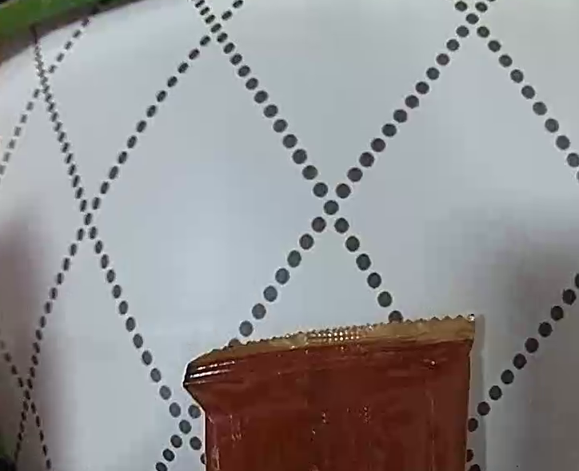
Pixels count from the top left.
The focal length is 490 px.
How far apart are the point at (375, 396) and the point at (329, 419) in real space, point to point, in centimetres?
Approximately 1.1 cm
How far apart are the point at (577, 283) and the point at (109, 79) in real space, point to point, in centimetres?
Approximately 13.7 cm
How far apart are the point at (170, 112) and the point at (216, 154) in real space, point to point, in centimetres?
Approximately 2.1 cm
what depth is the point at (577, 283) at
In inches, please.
Approximately 3.5 in
